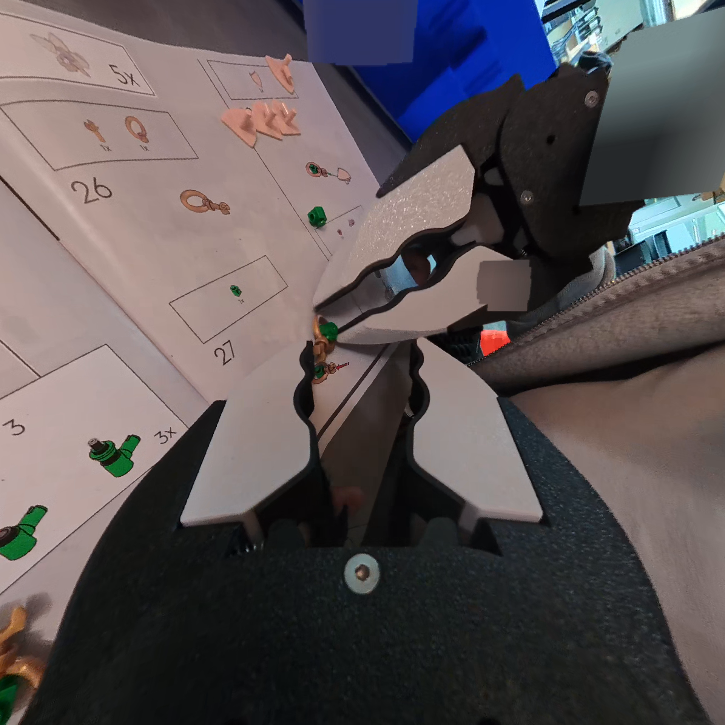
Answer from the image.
> How far does the camera sit from pixel x=705, y=377?
16.3 centimetres.
> If you measured from the camera, would pixel x=202, y=356 or pixel x=611, y=8 be closer?
Pixel x=202, y=356.
> How far into the scene is pixel x=67, y=119, counting from the camera?
9.9 centimetres.
> Looking at this photo, is pixel x=185, y=406 or pixel x=32, y=607 farther from where the picture was taken?
Pixel x=185, y=406.
> Checking: how far is pixel x=654, y=538 from my camera right now?
15.4 centimetres.
> How far is pixel x=202, y=356 located from pixel x=185, y=406?
1.9 centimetres.
